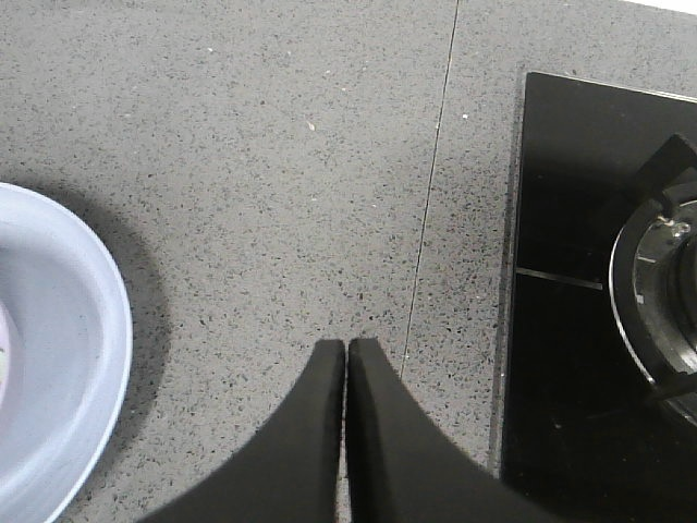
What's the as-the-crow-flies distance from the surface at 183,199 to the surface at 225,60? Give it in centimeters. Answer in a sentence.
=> In the real scene, the surface at 183,199 and the surface at 225,60 are separated by 12.7 centimetres, point to point.
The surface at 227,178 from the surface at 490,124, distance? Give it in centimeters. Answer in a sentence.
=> The distance of the surface at 227,178 from the surface at 490,124 is about 19.8 centimetres.
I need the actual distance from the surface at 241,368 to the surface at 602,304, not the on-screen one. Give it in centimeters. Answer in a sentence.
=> The distance of the surface at 241,368 from the surface at 602,304 is about 22.6 centimetres.
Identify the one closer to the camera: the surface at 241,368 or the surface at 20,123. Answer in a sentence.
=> Comparing how far the surface at 241,368 and the surface at 20,123 are from the camera, the nearer is the surface at 241,368.
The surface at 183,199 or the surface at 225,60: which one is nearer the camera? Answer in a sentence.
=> Of the surface at 183,199 and the surface at 225,60, the lower depth value goes to the surface at 183,199.
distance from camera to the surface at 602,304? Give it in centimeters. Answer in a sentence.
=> Seen from the camera, the surface at 602,304 lies at a depth of 34.1 centimetres.
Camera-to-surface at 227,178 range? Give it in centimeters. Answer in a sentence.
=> The surface at 227,178 appears at a camera distance of 36.8 centimetres.
